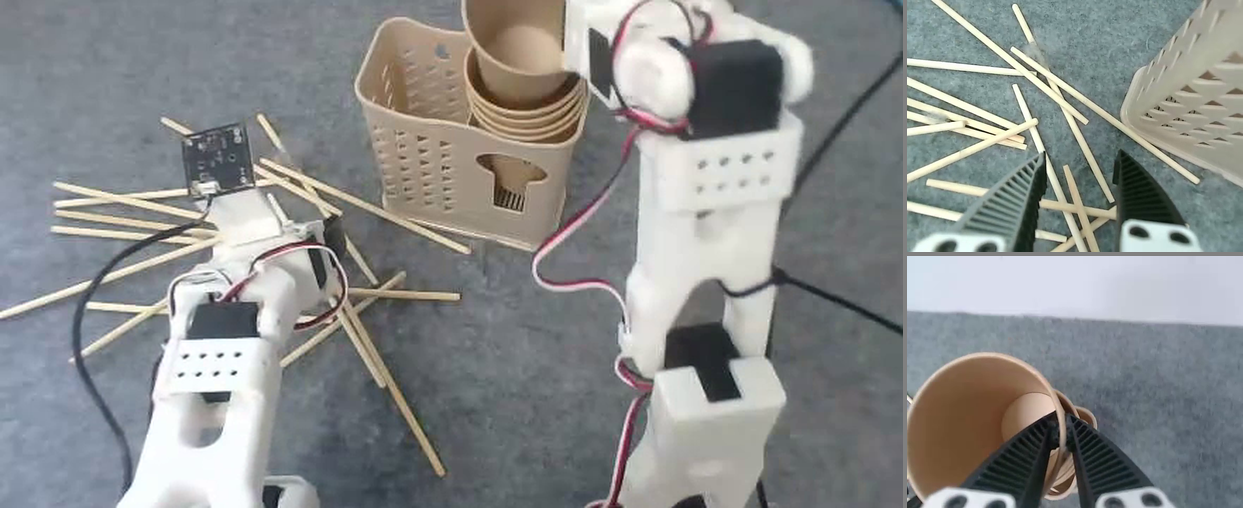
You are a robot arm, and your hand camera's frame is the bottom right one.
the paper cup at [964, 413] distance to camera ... 0.165 meters
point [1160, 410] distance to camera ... 0.355 meters
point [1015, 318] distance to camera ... 0.467 meters
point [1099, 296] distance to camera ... 0.421 meters
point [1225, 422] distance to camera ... 0.341 meters
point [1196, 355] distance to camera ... 0.394 meters
